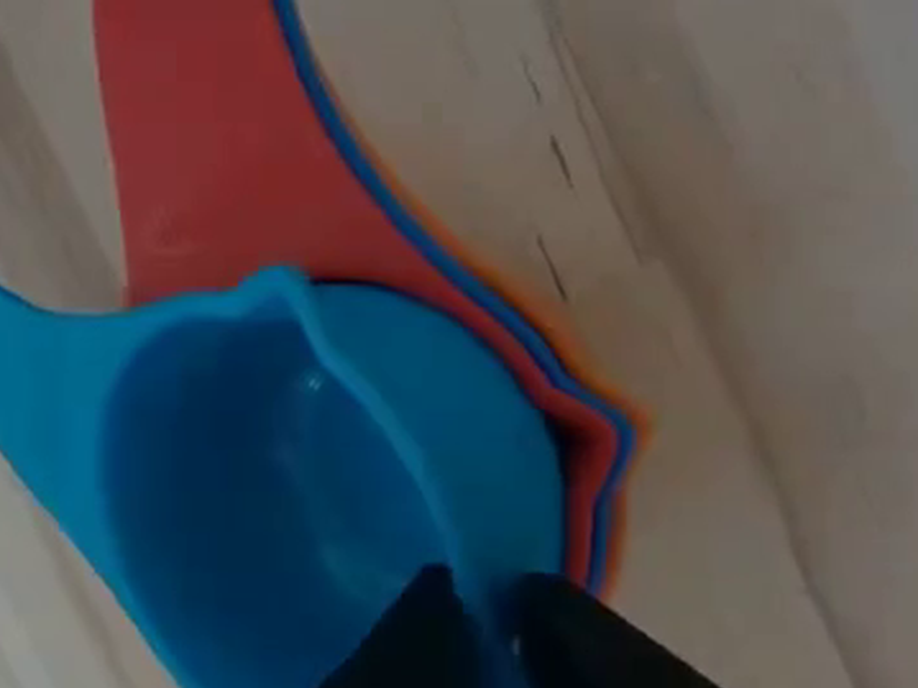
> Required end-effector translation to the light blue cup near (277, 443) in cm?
Left: 3.5 cm, up: 1.3 cm, forward: 3.1 cm
